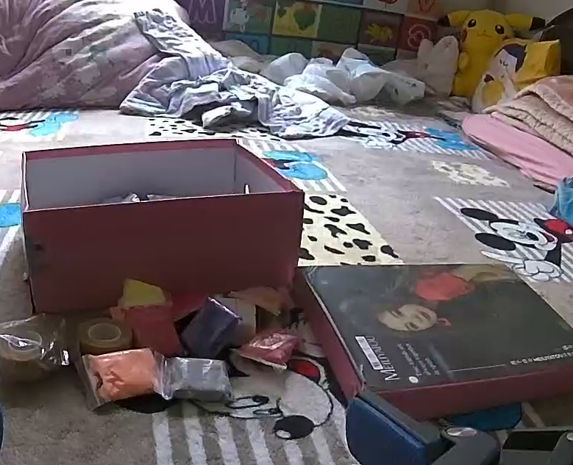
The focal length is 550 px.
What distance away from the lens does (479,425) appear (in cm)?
42.1

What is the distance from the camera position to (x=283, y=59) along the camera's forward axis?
1.728 metres

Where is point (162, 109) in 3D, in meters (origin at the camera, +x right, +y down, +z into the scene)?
(-0.291, -0.300, 1.289)

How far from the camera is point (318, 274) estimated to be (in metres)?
0.555

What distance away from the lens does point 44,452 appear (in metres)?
0.326

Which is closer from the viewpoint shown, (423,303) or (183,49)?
(423,303)

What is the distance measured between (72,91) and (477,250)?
1.018 metres

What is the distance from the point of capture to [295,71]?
1713mm

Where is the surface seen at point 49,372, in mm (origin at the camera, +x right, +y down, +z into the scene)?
(-187, 112, 400)

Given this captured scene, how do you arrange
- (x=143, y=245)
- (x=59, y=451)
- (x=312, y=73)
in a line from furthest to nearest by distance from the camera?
(x=312, y=73)
(x=143, y=245)
(x=59, y=451)

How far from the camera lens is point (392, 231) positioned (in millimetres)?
769

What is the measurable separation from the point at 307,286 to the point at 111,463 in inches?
10.43

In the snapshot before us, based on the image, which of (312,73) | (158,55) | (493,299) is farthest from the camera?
(312,73)

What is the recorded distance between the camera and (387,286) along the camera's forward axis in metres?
0.555

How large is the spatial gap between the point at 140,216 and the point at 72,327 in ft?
0.390

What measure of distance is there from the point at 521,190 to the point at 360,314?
701mm

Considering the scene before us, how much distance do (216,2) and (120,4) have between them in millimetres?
485

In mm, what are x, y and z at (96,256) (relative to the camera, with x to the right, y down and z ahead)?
(-172, 21, 479)

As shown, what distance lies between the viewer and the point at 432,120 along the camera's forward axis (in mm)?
1579

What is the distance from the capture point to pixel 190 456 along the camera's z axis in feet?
1.156

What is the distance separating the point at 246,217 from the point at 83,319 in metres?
0.182

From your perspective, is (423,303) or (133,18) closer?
(423,303)

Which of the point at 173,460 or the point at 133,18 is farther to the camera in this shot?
the point at 133,18
